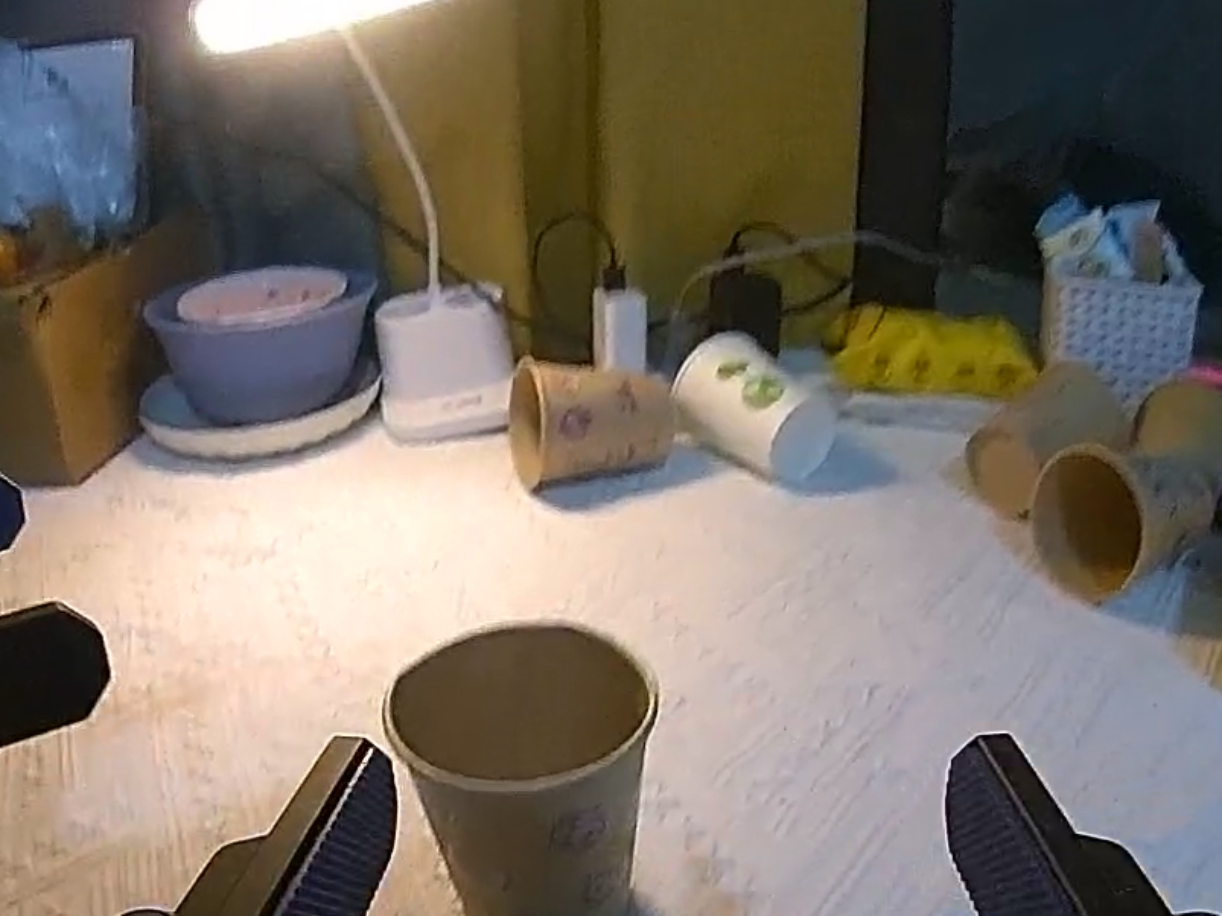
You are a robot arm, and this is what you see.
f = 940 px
In a pixel editor, which arrow, left or right, would you hold to drag a marker placed on the tan paper cup at (518, 734) over to the white cup at (738, 403)?
right
After a 180-degree roll of the camera about its lens axis, is the tan paper cup at (518, 734) pictured to the right or left of the white cup at (738, 403)?
right
Suppose a sound pulse were emitted from the camera. Which would it hit later, the tan paper cup at (518, 734) or the white cup at (738, 403)?
the white cup
Would the cardboard box at (19, 384) sit on the left once the photo is rotated through 180 degrees?
no
